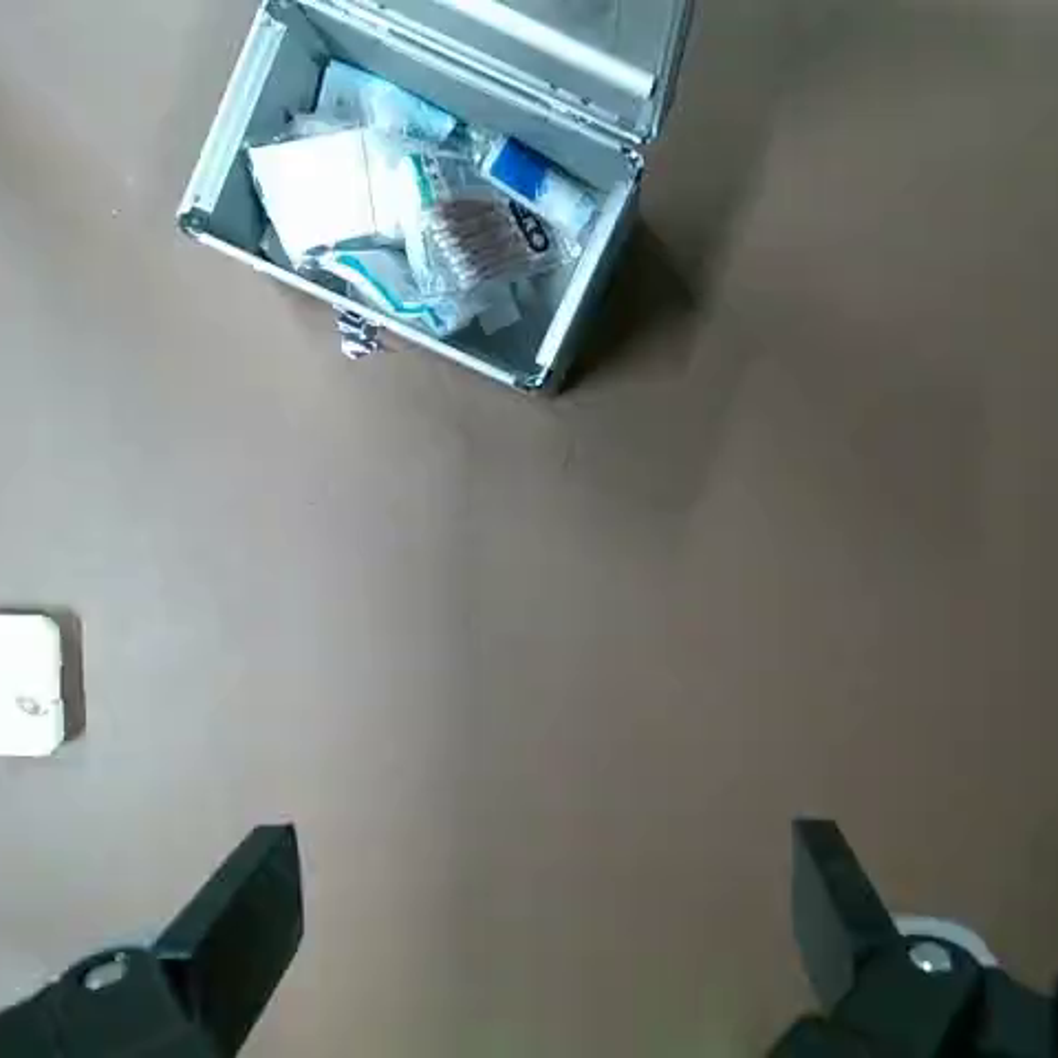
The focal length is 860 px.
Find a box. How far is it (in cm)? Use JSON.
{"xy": [565, 76], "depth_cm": 49.2}
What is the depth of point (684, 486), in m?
0.644
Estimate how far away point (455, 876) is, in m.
0.677
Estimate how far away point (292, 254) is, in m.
0.565
